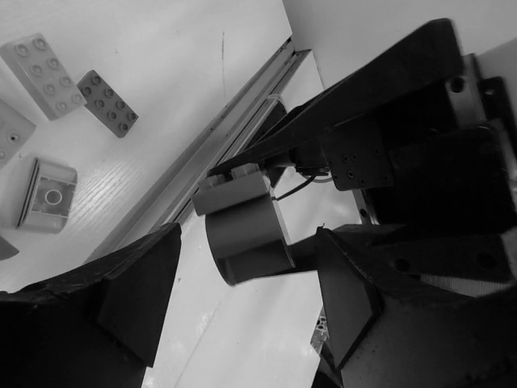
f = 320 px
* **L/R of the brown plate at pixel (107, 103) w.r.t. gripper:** Left.
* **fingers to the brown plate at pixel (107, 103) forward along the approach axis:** 19.3 cm.
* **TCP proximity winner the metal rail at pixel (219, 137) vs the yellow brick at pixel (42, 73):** The yellow brick.
